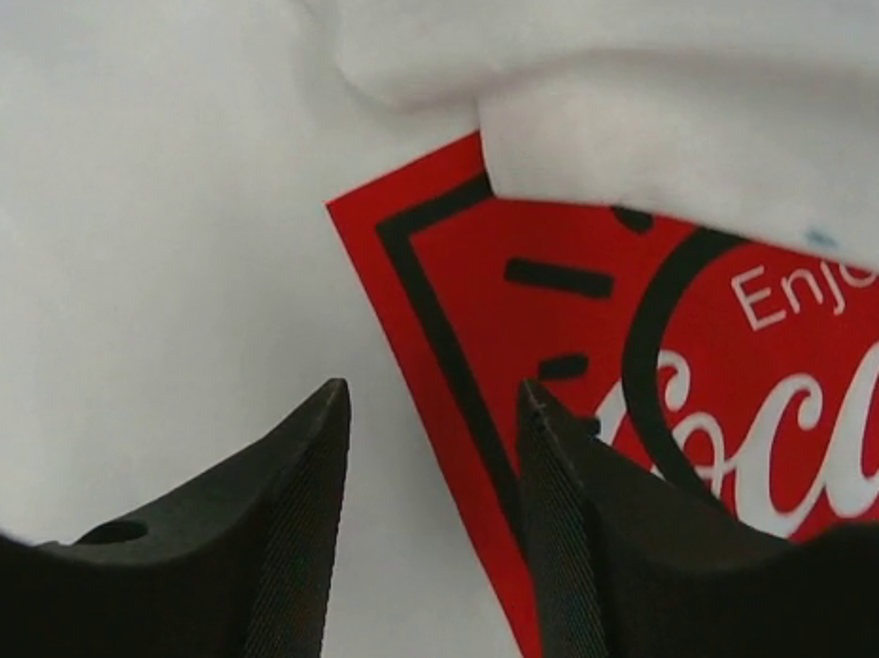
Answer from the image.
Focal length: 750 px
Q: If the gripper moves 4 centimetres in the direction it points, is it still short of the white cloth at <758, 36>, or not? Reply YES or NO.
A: YES
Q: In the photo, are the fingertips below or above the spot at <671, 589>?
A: above
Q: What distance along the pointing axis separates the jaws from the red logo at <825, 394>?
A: 13 millimetres
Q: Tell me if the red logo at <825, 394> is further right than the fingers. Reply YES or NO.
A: YES
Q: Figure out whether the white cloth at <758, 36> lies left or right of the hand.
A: right
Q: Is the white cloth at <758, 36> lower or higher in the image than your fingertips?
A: higher
